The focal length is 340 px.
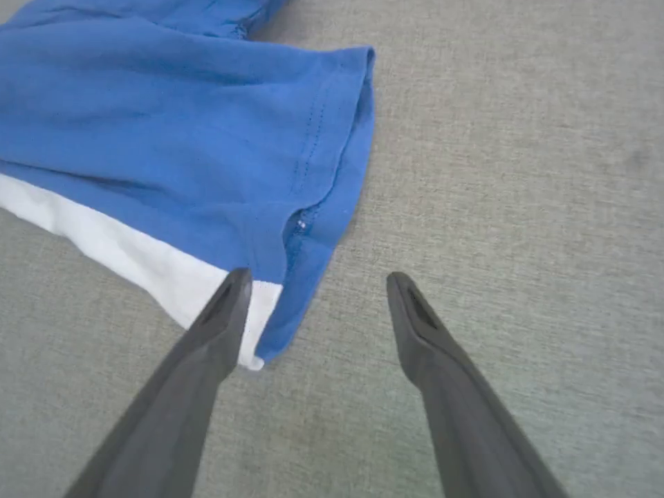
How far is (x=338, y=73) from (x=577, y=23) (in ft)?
0.403

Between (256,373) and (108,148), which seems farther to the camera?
(108,148)

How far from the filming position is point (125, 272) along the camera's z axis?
152 mm

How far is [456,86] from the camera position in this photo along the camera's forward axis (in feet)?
0.538

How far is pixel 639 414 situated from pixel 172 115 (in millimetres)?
221

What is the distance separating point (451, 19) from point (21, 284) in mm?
263

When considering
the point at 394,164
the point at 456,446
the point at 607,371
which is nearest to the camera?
the point at 456,446

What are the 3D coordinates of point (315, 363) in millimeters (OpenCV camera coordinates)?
(-6, 44, 132)

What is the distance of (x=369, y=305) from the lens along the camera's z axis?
13.6 centimetres

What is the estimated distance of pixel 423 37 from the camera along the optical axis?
0.179 metres

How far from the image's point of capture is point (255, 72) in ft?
0.520

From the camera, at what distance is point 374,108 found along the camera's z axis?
0.543 feet

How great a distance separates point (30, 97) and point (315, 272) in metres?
0.177

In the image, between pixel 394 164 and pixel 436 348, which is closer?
pixel 436 348

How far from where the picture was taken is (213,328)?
81mm

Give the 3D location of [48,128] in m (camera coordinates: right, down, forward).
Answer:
(-0.149, -0.064, 0.166)

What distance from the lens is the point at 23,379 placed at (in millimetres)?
148
